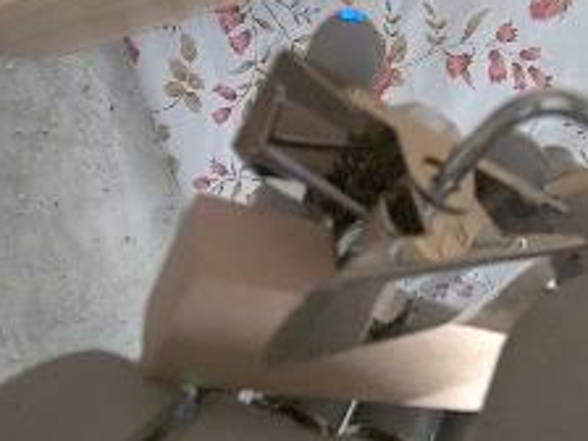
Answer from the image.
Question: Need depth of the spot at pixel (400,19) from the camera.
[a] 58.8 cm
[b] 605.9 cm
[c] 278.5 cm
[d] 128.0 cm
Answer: a

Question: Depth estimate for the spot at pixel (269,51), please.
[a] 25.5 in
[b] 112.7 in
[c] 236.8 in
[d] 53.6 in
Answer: a

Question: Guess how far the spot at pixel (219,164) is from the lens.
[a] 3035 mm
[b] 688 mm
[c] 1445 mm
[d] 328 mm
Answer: b

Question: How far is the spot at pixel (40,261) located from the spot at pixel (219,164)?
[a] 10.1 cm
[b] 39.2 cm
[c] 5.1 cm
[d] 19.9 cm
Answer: d

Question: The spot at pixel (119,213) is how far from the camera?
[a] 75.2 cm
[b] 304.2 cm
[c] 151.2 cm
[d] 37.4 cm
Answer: a

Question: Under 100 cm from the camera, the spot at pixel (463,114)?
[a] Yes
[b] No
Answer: a

